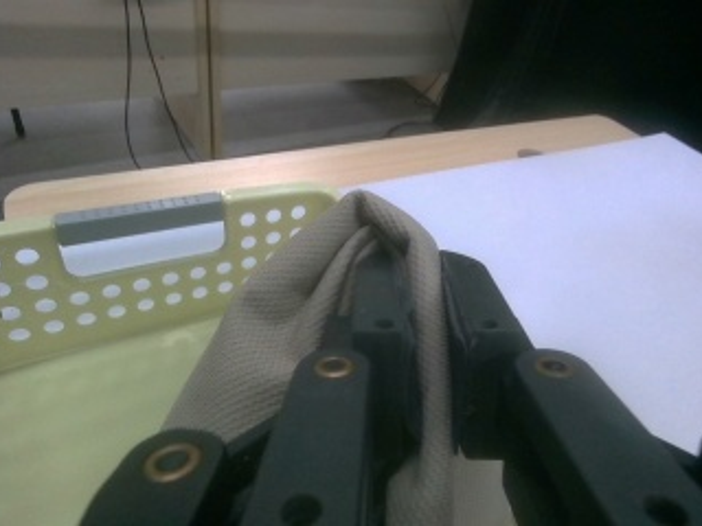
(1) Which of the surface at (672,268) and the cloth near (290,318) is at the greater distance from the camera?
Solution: surface at (672,268)
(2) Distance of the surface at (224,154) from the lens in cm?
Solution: 164.3
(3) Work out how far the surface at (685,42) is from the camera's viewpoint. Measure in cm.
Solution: 114.6
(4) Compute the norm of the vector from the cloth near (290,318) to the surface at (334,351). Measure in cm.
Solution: 3.4
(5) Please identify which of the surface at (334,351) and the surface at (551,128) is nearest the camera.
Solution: surface at (334,351)
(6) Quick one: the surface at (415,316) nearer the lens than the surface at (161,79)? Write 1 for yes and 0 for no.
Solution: 1
